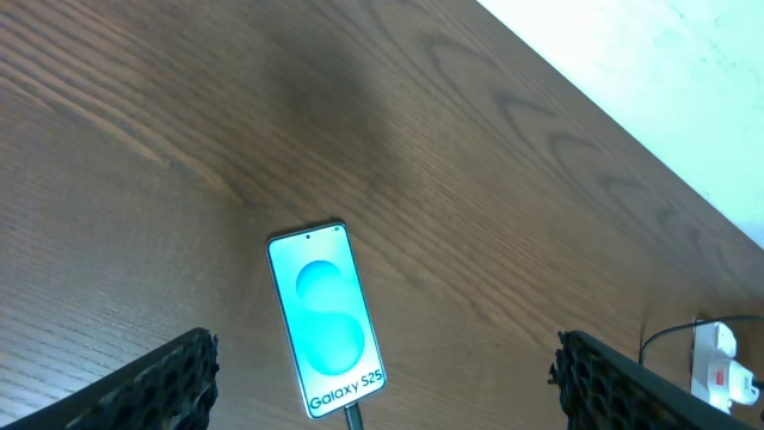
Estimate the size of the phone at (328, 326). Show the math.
Physical size ≈ 14.5 cm
Edge pixels: (305, 230), (348, 403)
Size in the image = sqrt((348 - 305)^2 + (403 - 230)^2) = 178 px
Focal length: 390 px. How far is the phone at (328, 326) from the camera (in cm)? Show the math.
Distance from the camera = focal length * physical size / size in the image = 390 * 14.5 / 178 = 31.8 cm
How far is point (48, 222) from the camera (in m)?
0.250
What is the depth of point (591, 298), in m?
0.479
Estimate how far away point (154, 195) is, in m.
0.280
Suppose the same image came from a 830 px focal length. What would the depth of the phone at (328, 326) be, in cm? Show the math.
Distance from the camera = focal length * physical size / size in the image = 830 * 14.5 / 178 = 67.6 cm
